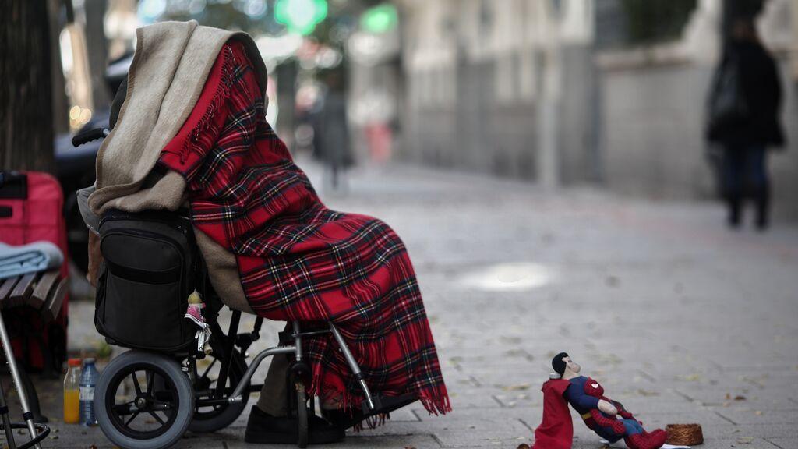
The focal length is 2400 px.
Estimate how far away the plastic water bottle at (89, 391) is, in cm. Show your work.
Edges: (90, 357), (86, 425)
True span ≈ 26.8 cm
Apparent span = √((90 - 86)² + (425 - 357)²) = 68 px
Distance from the camera = focal length × true span / apparent span = 2400 × 26.8 / 68 = 945.9 cm
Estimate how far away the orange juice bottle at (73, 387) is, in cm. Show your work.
Edges: (72, 358), (70, 423)
True span ≈ 26.4 cm
Apparent span = √((72 - 70)² + (423 - 358)²) = 65 px
Distance from the camera = focal length × true span / apparent span = 2400 × 26.4 / 65 = 974.8 cm
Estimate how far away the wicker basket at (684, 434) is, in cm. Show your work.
Edges: (667, 435), (703, 434)
True span ≈ 13.3 cm
Apparent span = √((703 - 667)² + (435 - 434)²) = 36 px
Distance from the camera = focal length × true span / apparent span = 2400 × 13.3 / 36 = 886.7 cm
